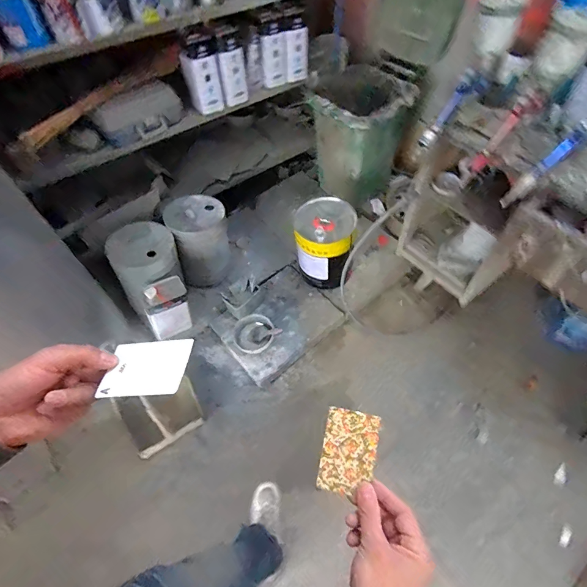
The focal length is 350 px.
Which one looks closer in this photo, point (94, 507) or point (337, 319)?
point (94, 507)

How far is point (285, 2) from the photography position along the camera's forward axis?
1.42 m

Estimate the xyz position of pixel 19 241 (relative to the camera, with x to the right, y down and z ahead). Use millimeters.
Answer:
(-803, -151, 1025)

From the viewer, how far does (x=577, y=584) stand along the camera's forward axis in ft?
3.45

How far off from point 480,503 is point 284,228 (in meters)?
1.68

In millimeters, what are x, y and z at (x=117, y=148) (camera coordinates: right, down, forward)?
(-698, -572, 1386)

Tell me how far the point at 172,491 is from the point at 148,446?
18.3cm

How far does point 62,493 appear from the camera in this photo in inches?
49.73

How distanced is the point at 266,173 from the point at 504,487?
181.4cm

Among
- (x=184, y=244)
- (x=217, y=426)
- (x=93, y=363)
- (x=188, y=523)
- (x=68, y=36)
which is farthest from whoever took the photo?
(x=184, y=244)

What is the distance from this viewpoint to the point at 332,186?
6.672ft

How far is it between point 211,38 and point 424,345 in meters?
1.48

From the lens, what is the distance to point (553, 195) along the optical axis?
3.056 feet

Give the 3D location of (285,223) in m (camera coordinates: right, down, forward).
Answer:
(-0.052, -0.443, 2.214)

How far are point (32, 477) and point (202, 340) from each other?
774 mm

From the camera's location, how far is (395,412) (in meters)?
1.41

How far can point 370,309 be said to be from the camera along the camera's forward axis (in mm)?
1602

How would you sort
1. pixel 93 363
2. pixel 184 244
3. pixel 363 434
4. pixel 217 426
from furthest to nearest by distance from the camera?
1. pixel 184 244
2. pixel 217 426
3. pixel 363 434
4. pixel 93 363

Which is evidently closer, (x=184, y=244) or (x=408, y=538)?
(x=408, y=538)

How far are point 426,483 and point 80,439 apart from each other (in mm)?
1285

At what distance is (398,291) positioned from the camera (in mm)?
1631

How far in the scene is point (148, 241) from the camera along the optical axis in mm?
1487

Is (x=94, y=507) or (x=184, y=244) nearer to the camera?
(x=94, y=507)
